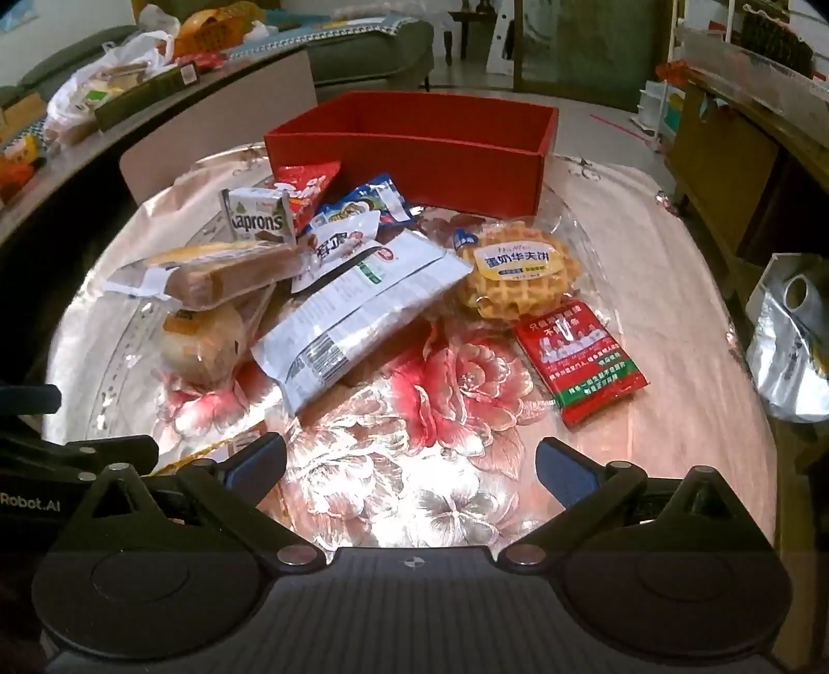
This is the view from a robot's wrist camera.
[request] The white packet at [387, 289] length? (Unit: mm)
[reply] Best guess, 134 millimetres.
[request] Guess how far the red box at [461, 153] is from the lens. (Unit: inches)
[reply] Roughly 11 inches from the viewpoint.
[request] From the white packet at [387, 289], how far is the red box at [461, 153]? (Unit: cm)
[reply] About 14 centimetres apart.
